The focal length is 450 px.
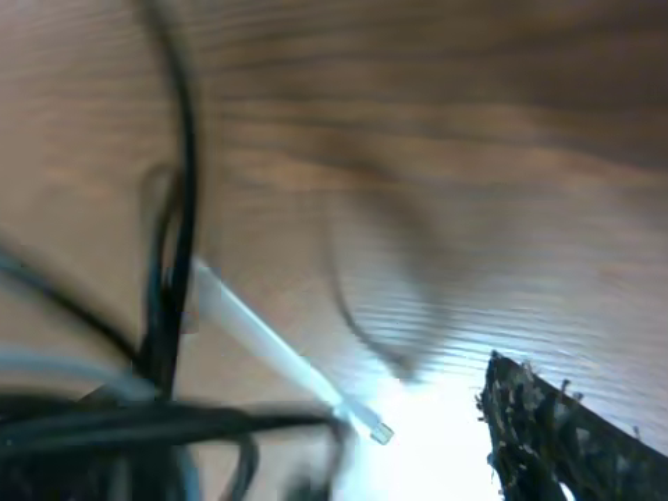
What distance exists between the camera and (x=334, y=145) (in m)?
0.212

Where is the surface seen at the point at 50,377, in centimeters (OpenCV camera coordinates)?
(-22.2, 10.0, 33.9)

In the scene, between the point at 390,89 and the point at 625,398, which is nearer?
the point at 625,398

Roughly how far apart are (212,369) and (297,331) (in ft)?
0.216

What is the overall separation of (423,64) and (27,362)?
1.228 feet

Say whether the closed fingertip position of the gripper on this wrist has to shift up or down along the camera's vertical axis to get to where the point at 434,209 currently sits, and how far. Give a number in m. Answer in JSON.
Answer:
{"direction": "up", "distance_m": 0.052}

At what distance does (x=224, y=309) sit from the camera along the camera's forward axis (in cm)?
25.0

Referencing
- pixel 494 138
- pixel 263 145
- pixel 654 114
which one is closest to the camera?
pixel 654 114

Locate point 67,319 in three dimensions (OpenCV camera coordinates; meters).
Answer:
(-0.198, 0.051, 0.322)

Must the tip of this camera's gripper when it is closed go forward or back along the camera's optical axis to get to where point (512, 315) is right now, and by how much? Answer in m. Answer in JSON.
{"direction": "forward", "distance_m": 0.087}

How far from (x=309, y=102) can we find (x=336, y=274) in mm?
84

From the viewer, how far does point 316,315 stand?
0.223 metres

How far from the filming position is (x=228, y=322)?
0.818 feet

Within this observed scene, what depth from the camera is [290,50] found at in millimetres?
218

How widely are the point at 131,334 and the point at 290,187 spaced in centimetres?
15.6

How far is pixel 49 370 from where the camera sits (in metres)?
0.340

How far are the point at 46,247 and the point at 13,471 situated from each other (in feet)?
1.047

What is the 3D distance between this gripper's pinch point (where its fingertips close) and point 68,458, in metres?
0.044

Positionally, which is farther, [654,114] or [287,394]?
[287,394]

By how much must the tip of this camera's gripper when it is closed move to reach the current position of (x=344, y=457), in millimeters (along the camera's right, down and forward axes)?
(11, 67, 127)

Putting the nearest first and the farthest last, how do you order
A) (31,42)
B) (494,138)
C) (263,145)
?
(494,138) → (263,145) → (31,42)

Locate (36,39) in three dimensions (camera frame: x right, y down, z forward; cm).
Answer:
(-21.9, -15.6, 31.6)

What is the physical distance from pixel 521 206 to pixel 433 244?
0.037 meters

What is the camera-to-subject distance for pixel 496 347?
0.186m

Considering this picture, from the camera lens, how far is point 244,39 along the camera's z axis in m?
0.231

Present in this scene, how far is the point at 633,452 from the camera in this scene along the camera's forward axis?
0.067 metres

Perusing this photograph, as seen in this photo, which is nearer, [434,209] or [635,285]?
[635,285]
